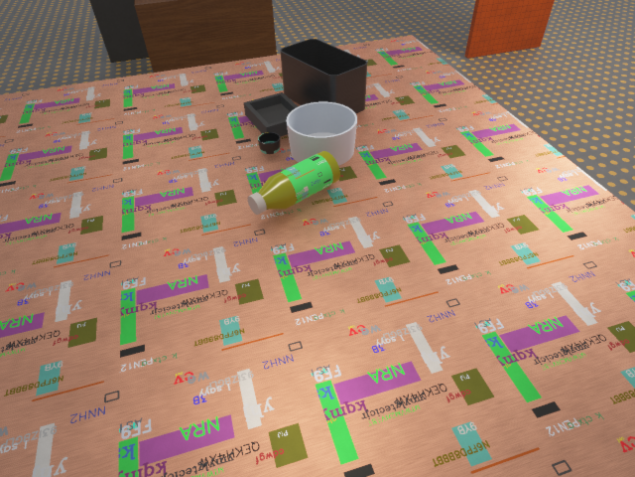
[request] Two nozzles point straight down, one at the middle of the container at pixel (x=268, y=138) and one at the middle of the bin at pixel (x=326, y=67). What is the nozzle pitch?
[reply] 20.3 cm.
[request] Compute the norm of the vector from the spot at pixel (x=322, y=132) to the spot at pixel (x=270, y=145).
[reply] 11.4 cm.
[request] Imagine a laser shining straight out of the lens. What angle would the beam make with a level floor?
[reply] 44 degrees.
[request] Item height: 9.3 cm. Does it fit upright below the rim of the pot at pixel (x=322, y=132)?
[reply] Nope.
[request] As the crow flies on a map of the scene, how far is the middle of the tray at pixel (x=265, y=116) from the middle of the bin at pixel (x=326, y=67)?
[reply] 12.4 cm.
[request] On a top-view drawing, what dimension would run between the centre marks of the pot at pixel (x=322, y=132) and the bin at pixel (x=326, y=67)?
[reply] 18.6 cm.
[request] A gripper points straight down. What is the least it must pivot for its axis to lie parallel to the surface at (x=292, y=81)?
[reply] 0 degrees.
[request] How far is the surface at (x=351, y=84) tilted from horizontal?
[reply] 90 degrees.
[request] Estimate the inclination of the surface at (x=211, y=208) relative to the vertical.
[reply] 90 degrees.
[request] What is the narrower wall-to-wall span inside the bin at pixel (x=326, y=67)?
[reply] 9.0 cm.
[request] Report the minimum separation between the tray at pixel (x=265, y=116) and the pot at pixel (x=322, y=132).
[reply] 2.1 cm.
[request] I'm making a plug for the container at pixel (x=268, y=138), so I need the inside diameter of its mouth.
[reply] 3.6 cm.
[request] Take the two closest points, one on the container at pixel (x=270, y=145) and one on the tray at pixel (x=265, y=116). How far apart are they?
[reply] 0.9 cm.
